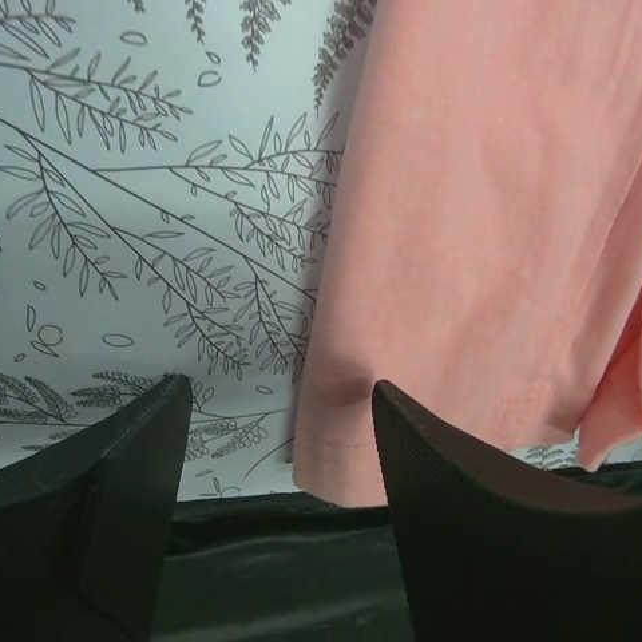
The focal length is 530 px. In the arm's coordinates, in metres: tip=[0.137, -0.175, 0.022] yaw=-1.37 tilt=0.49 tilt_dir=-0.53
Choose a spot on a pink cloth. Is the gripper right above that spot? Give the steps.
Pink cloth: at (522, 266)
Spot straight below the gripper: (265, 370)
Gap right in the image ≈ 0.082 m
Gap up in the image ≈ 0.025 m
Image right, in the arm's axes = (cos(yaw), sin(yaw)) = (cos(-1.37), sin(-1.37)) = (0.199, -0.980)
Image up, in the arm's axes = (-sin(yaw), cos(yaw)) = (0.980, 0.199)
Move = gap right × image right + gap up × image up = 0.082 × (0.199, -0.980) + 0.025 × (0.980, 0.199) = (0.041, -0.075) m
Target = tip + move = (0.137, -0.175) + (0.041, -0.075) = (0.178, -0.250) m
Distance to move = √(0.041² + (-0.075)²) = 0.085 m
Lined up (within 0.02 m)? 0.085 ≥ 0.02, so no
